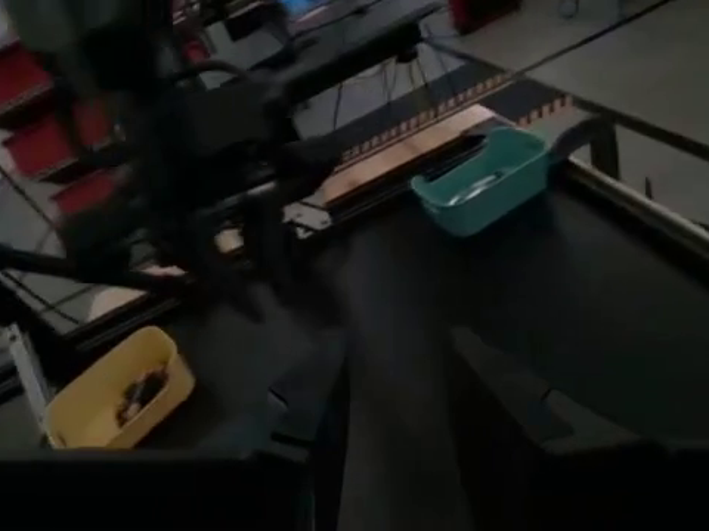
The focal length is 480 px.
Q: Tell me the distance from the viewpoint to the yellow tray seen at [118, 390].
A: Roughly 0.581 metres from the viewpoint.
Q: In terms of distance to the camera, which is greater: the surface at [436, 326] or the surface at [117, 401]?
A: The more distant is the surface at [117, 401].
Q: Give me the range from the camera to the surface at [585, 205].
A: About 0.548 metres from the camera.
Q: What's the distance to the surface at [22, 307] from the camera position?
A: It's about 0.635 metres away.
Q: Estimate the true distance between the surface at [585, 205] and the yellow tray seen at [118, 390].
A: Approximately 0.594 metres.
